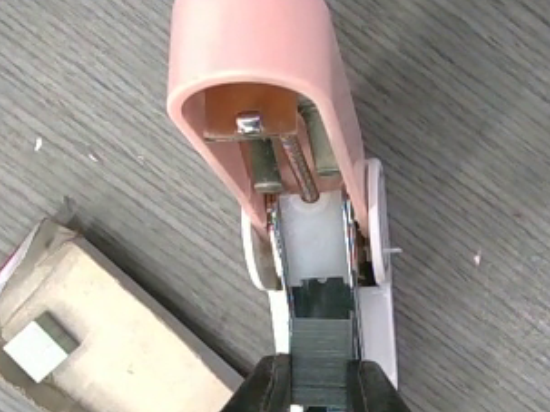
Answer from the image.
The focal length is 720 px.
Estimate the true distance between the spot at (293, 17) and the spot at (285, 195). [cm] 5.4
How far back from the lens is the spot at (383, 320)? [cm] 15.6
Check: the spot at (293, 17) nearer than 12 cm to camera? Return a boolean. true
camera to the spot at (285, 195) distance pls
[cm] 14.1
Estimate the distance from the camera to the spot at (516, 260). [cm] 15.6
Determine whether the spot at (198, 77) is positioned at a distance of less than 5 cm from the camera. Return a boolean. false
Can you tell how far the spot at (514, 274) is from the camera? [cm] 15.7
